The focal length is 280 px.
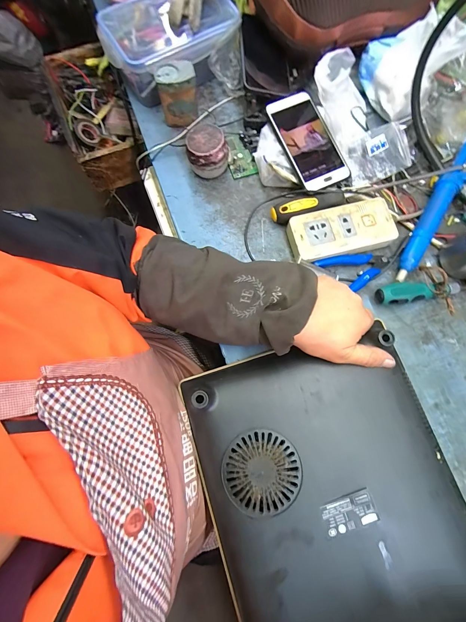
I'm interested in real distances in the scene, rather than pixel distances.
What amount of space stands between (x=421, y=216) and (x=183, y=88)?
1.339 ft

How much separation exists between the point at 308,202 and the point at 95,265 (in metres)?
0.30

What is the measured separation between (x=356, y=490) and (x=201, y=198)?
0.45 metres

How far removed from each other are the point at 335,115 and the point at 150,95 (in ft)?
1.01

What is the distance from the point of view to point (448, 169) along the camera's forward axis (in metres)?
0.42

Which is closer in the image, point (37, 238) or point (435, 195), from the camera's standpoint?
point (37, 238)

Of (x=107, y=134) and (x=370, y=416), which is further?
(x=107, y=134)

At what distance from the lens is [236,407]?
0.33 meters

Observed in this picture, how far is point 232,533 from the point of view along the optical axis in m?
0.31

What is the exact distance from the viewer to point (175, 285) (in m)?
0.33

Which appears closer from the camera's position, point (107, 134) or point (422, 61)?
point (422, 61)

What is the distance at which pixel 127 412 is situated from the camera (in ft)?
0.80

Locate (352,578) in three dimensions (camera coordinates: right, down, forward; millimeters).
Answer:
(124, 279, 292)

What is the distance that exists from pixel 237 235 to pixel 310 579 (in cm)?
42.7

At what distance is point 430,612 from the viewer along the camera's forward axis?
0.29 meters

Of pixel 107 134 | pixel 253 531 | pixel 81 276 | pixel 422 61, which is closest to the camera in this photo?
pixel 81 276

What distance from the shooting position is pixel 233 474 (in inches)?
12.40

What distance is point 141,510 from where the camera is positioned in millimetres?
206

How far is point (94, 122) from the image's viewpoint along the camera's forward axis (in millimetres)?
612

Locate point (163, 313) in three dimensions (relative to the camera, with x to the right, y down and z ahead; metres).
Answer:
(-0.086, 0.003, 0.351)

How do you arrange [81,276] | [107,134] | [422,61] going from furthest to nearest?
[107,134] → [422,61] → [81,276]

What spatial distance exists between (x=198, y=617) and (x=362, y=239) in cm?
134.7

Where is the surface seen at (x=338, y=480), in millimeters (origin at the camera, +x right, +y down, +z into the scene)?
(117, 189, 312)
